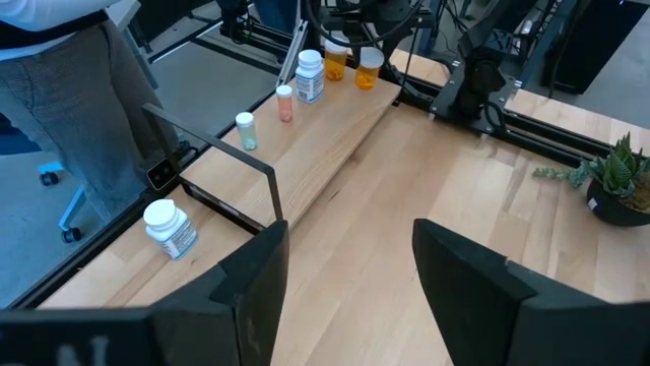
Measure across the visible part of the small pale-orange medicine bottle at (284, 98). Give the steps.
Physical size ≈ 6.3 cm
Endpoints: (284, 85), (284, 121)
Size in pixels = 121 - 85 = 36 px
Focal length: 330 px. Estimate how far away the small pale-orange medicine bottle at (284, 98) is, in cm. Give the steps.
Distance from the camera = focal length × physical size / size in pixels = 330 × 6.3 / 36 = 57.8 cm
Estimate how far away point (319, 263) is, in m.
0.463
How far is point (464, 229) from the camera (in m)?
0.502
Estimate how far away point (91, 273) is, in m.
0.449
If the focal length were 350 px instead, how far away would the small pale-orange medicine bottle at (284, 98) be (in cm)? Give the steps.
Distance from the camera = focal length × physical size / size in pixels = 350 × 6.3 / 36 = 61.2 cm
